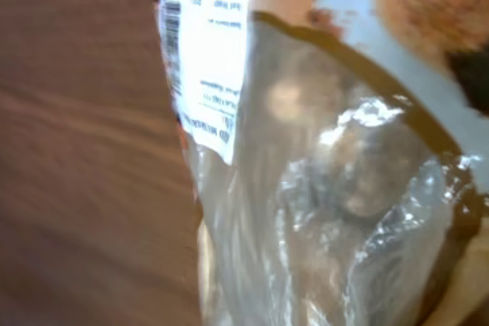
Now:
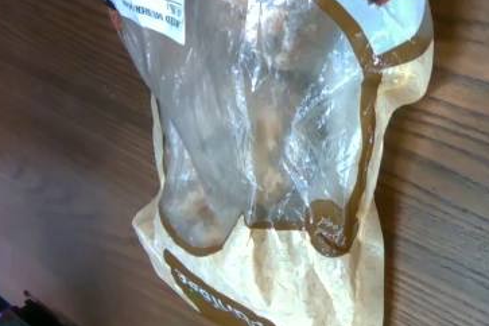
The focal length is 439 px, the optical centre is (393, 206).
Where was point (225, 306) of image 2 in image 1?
out of view
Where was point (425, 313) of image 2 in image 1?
out of view
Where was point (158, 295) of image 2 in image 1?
out of view
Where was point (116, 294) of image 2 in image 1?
out of view
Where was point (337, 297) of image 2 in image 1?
out of view
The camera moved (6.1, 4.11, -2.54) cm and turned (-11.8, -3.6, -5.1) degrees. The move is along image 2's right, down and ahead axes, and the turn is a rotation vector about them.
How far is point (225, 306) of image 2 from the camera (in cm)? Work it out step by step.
Same point in image 1: out of view, so can't triangulate
Estimated depth ~ 19.4 cm
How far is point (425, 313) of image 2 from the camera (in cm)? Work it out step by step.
Same point in image 1: out of view, so can't triangulate
Estimated depth ~ 17.5 cm
